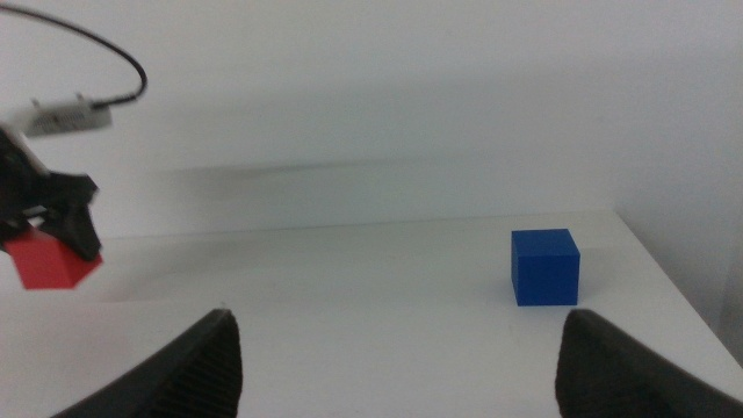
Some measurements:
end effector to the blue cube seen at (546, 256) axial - 29.8 cm.
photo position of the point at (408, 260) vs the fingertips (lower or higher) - Higher.
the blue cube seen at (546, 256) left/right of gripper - Right.
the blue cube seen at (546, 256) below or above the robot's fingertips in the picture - Above.
